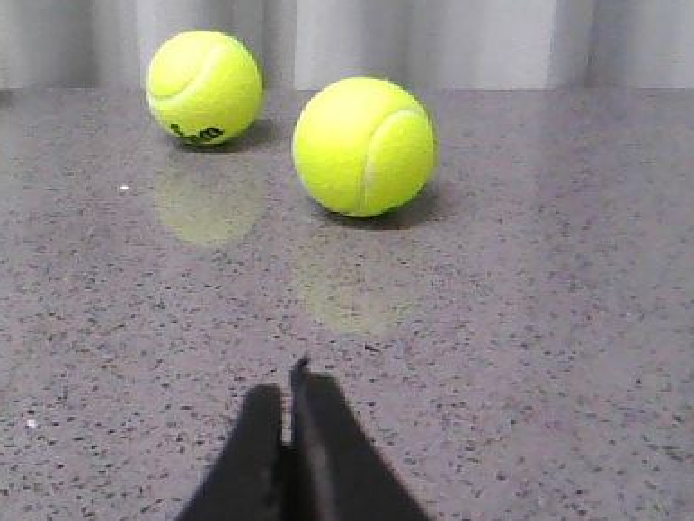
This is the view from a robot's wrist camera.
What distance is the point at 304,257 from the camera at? roughly 0.391 m
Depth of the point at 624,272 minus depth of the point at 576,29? roughly -0.275 m
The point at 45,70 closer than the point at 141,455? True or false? false
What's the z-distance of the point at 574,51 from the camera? roughly 0.676 m
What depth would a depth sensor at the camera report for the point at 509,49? roughly 0.665 m
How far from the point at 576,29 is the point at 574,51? roughly 0.016 m
